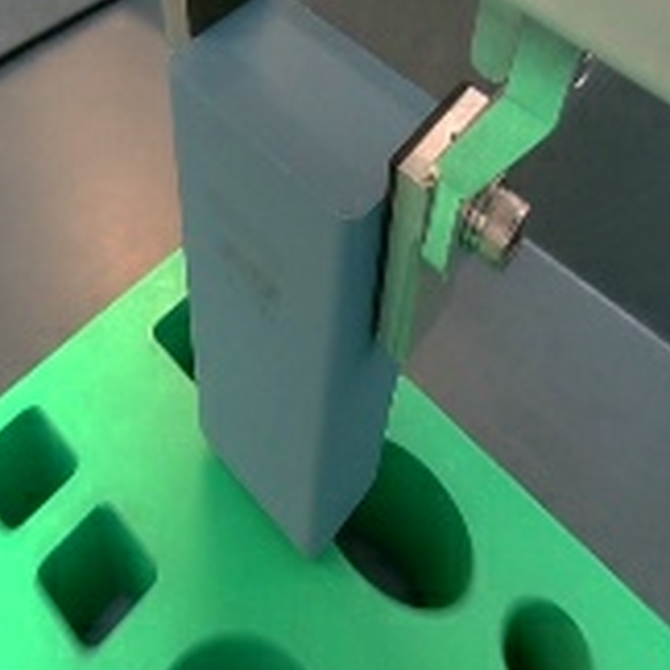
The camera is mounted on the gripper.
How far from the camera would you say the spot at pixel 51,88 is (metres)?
Around 0.370 metres.
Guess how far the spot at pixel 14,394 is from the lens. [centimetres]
Around 20.6 centimetres.
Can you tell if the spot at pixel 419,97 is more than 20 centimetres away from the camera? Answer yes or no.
No.
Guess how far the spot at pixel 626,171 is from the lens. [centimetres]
Around 31.0 centimetres.
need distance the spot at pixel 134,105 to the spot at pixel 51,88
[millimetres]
Around 50 millimetres.
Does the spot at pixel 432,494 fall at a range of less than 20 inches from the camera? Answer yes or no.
Yes.
